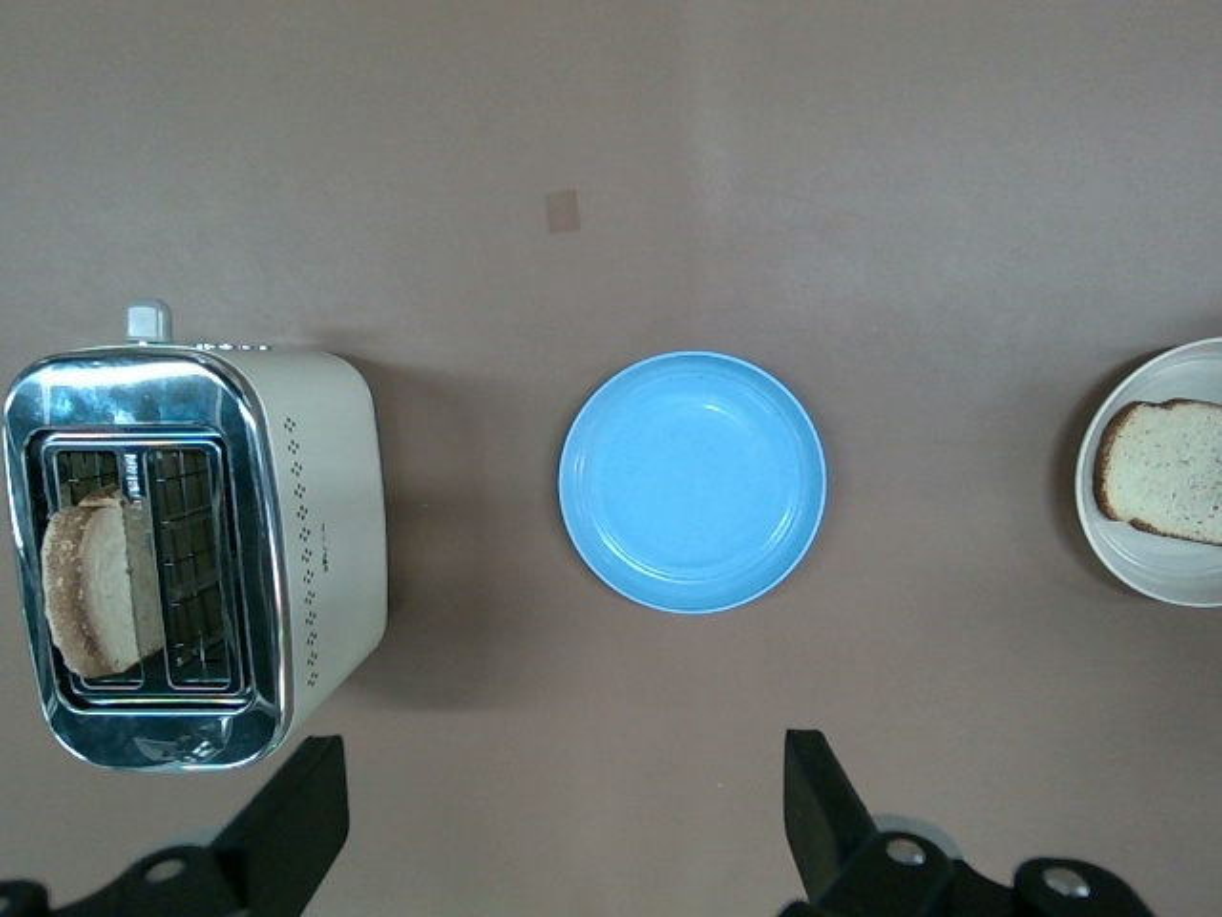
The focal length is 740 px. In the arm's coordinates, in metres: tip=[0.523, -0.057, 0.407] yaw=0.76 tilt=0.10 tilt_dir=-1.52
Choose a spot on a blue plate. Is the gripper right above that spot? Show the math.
Blue plate: at (694, 469)
Where the gripper would land: (637, 462)
Gap right in the image ≈ 0.043 m
Gap up in the image ≈ -0.005 m
Image right, in the arm's axes = (cos(yaw), sin(yaw)) = (cos(0.76), sin(0.76)) = (0.725, 0.689)
Image up, in the arm's axes = (-sin(yaw), cos(yaw)) = (-0.689, 0.725)
Move = gap right × image right + gap up × image up = 0.043 × (0.725, 0.689) + (-0.005) × (-0.689, 0.725) = (0.035, 0.026) m
New position = tip + move = (0.523, -0.057) + (0.035, 0.026) = (0.558, -0.031) m
Distance to move = √(0.035² + 0.026²) = 0.044 m
Lined up (within 0.02 m)? 0.044 ≥ 0.02, so no
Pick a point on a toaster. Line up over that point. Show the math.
Toaster: at (239, 444)
Where the gripper would land: (637, 462)
Gap right in the image ≈ -0.210 m
Gap up in the image ≈ 0.039 m
Image right, in the arm's axes = (cos(yaw), sin(yaw)) = (cos(0.76), sin(0.76)) = (0.725, 0.689)
Image up, in the arm's axes = (-sin(yaw), cos(yaw)) = (-0.689, 0.725)
Move = gap right × image right + gap up × image up = -0.210 × (0.725, 0.689) + 0.039 × (-0.689, 0.725) = (-0.179, -0.116) m
New position = tip + move = (0.523, -0.057) + (-0.179, -0.116) = (0.344, -0.173) m
Distance to move = √((-0.179)² + (-0.116)²) = 0.213 m
Already lined up (within 0.02 m)? 0.213 ≥ 0.02, so no
